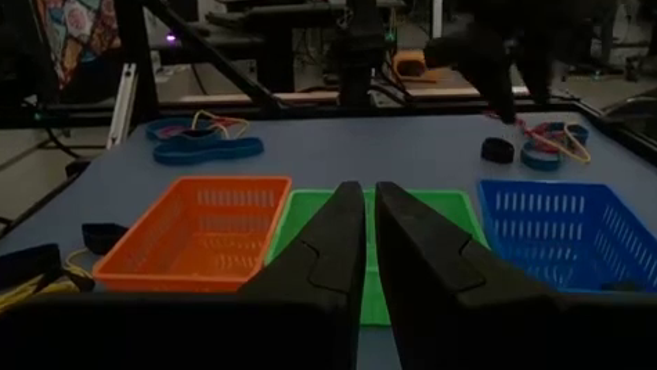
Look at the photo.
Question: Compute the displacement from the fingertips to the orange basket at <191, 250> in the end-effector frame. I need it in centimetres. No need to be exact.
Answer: left by 14 centimetres, then down by 20 centimetres, then forward by 25 centimetres

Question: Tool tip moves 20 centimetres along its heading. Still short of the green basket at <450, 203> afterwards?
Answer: yes

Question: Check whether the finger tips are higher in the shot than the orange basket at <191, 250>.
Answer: yes

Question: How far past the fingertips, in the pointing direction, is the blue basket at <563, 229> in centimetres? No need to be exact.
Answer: approximately 25 centimetres

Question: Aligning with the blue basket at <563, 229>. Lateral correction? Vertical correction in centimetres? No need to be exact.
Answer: right by 20 centimetres, then down by 17 centimetres

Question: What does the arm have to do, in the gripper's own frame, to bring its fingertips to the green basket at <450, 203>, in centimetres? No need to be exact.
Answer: right by 9 centimetres, then down by 14 centimetres, then forward by 24 centimetres

